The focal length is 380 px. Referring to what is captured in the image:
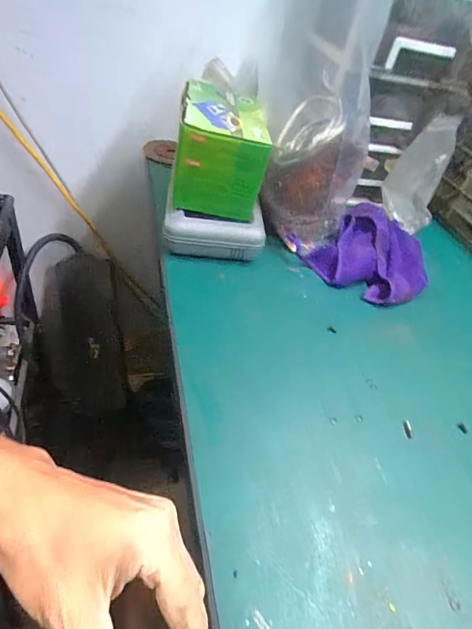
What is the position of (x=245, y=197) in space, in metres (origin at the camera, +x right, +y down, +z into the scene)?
(0.012, -0.147, 0.472)

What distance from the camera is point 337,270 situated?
48.9 centimetres

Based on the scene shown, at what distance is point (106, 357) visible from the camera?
1.049 metres

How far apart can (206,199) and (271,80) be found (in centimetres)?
49.2

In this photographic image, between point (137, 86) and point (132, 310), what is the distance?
525 millimetres

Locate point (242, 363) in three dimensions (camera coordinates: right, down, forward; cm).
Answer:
(0.8, 5.4, 41.0)

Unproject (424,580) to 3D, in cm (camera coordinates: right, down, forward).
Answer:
(13.3, 18.8, 26.6)

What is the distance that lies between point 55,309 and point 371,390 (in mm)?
840

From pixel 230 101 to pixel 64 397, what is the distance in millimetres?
845

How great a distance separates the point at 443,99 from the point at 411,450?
520mm

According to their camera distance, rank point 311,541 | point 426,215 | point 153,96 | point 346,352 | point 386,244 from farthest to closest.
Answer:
point 153,96 > point 426,215 > point 386,244 > point 346,352 > point 311,541

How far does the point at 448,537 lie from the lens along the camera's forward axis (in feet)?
0.953

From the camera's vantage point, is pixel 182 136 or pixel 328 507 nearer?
pixel 328 507

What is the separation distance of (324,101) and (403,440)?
1.397 ft

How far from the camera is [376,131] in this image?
1.981 ft

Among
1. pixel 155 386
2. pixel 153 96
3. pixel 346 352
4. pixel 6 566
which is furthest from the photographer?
pixel 155 386

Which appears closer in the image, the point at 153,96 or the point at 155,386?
the point at 153,96

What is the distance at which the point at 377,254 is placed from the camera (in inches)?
20.05

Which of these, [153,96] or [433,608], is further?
[153,96]

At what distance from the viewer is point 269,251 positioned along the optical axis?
1.670ft

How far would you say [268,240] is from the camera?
0.512 metres

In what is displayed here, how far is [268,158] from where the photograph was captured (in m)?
0.448

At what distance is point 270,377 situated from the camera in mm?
389
